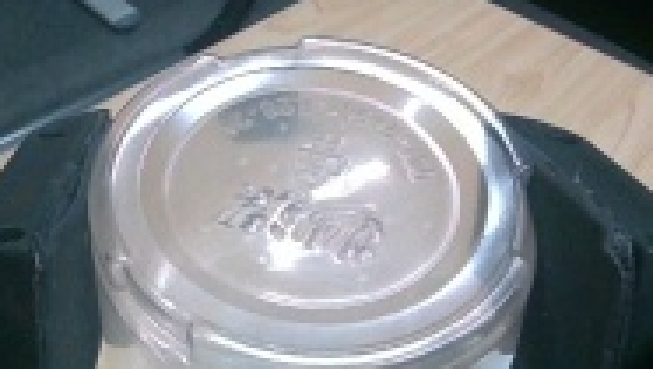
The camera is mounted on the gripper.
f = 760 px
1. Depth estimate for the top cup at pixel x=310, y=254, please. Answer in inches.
3.5 inches
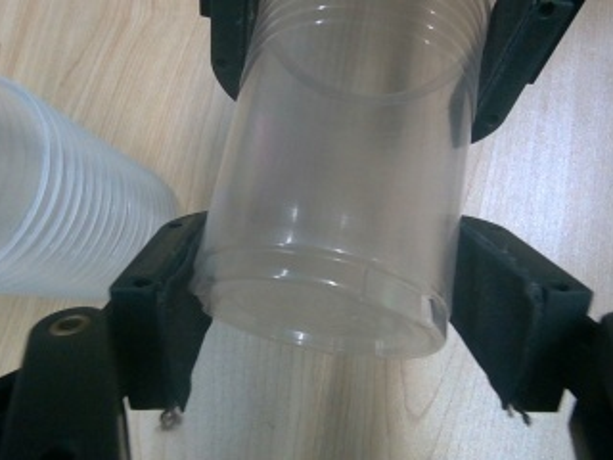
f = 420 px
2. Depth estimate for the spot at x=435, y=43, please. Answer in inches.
3.1 inches
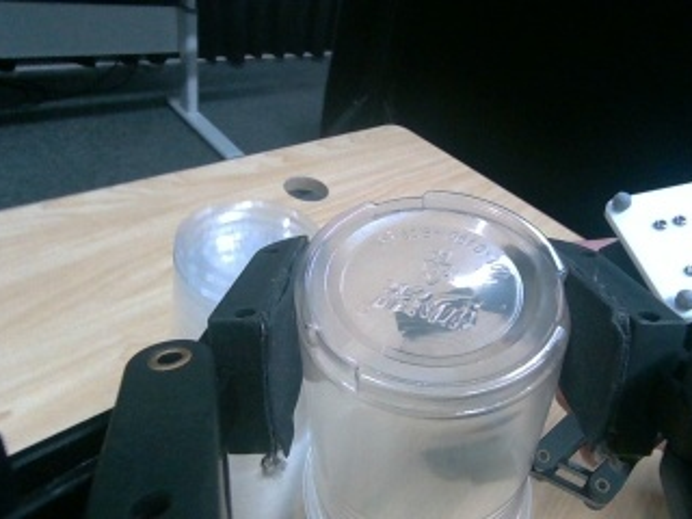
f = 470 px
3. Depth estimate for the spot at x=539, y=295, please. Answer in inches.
3.5 inches
